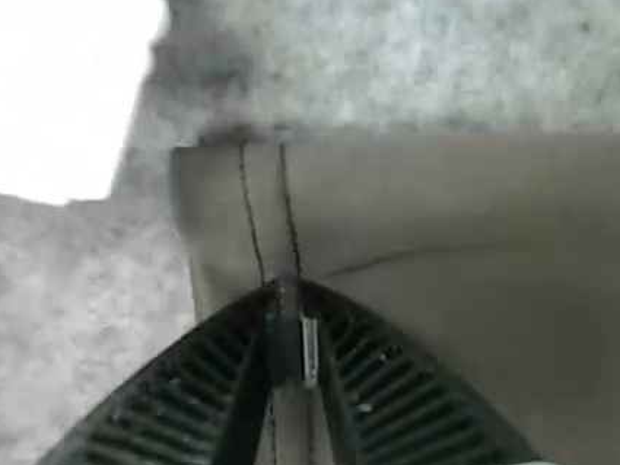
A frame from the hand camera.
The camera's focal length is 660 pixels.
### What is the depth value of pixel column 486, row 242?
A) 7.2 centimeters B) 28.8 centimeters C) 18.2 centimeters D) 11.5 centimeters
D

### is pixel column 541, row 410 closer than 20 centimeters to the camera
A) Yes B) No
A

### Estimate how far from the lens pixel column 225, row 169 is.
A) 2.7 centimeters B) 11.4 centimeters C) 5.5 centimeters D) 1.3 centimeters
B

